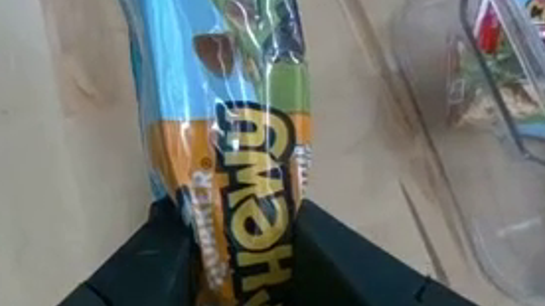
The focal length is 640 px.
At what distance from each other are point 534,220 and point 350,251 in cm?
22.8

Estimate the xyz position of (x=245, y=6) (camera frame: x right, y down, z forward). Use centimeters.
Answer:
(-0.4, -2.2, 9.8)

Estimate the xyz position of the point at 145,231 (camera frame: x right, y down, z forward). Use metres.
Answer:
(-0.018, 0.011, 0.091)

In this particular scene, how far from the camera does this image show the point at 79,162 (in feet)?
0.889

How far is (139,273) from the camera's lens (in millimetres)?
76

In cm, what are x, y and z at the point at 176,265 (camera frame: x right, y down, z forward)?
(-1.2, 1.4, 7.9)

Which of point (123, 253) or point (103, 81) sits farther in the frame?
point (103, 81)

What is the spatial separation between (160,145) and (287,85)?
0.069 ft

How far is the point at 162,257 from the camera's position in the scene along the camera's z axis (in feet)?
0.268

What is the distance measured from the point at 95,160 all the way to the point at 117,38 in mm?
61

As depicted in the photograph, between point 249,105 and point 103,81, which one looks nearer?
point 249,105

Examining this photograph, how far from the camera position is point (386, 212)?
0.928 feet

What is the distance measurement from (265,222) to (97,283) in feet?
0.094

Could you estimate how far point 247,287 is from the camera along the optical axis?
0.306ft

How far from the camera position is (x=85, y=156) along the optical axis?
0.272 metres

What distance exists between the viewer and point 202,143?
9.3cm

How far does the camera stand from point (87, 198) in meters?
0.267

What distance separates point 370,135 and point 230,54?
20.4 cm

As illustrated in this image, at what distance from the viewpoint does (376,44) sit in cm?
31.0

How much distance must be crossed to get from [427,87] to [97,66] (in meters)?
0.152
